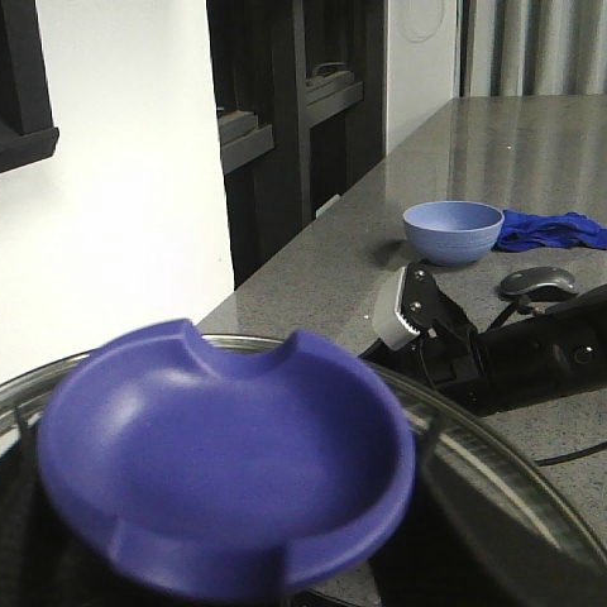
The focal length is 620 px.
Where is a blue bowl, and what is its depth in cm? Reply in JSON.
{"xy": [453, 233], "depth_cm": 90.5}
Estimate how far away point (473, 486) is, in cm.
8.0
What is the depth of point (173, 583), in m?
0.067
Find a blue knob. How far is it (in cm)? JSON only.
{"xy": [224, 462], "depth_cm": 8.9}
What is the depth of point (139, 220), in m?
0.731
